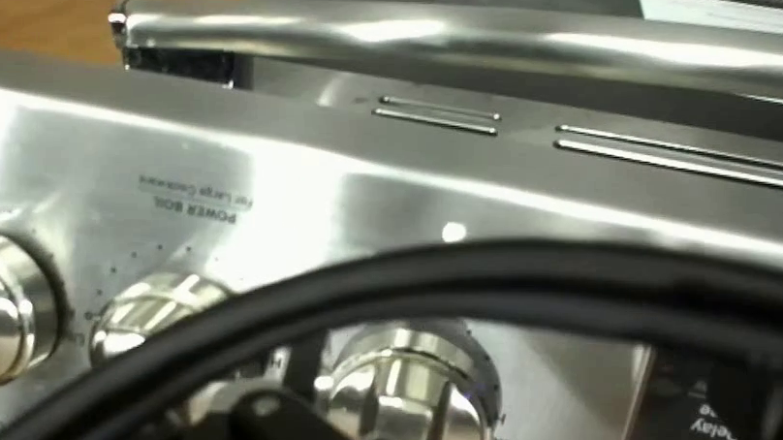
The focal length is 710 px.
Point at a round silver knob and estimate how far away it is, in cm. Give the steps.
Position in the image: (172, 294)
Opposite edges: (90, 339), (202, 278)
Span in the image = sqrt((202 - 90)^2 + (339 - 278)^2) = 128 px
Real span: about 3.5 cm
Distance from the camera = focal length * real span / span in the image = 710 * 3.5 / 128 = 19.4 cm
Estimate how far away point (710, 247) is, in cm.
17.9
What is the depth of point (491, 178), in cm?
18.9
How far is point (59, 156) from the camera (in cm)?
21.0
